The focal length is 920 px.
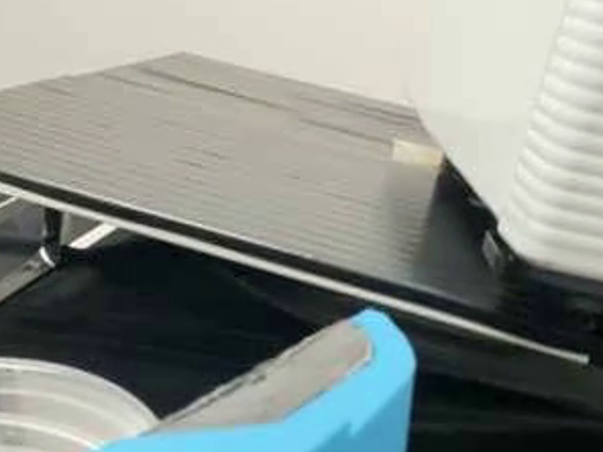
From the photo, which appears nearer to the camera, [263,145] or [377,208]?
[377,208]

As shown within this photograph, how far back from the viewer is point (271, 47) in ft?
3.505

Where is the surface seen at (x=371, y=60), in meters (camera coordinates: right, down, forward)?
(0.080, -0.189, 1.047)

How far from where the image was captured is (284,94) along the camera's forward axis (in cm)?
87.2

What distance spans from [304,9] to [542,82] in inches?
28.23

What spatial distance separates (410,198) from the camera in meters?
0.600

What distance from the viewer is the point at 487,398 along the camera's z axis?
72.1 centimetres

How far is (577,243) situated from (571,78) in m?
0.062

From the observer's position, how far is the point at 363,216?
1.749 feet

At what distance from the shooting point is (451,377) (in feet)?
2.442

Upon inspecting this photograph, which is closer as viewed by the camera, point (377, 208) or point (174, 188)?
point (174, 188)

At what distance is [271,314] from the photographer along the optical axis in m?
0.788

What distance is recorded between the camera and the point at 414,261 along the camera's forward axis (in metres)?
0.471

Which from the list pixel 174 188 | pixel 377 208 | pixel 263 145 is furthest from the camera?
pixel 263 145

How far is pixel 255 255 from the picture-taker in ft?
1.454

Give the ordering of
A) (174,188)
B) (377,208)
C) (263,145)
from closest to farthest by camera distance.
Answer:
(174,188) < (377,208) < (263,145)

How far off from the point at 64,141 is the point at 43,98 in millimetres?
119

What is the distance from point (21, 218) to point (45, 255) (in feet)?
0.150

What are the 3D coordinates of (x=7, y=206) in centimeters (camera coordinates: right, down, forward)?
(-23.0, -1.5, 71.0)

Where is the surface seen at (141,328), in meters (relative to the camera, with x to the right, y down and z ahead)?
(-0.127, 0.081, 0.721)

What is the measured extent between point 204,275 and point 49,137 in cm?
31.1

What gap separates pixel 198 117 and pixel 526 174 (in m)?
0.380
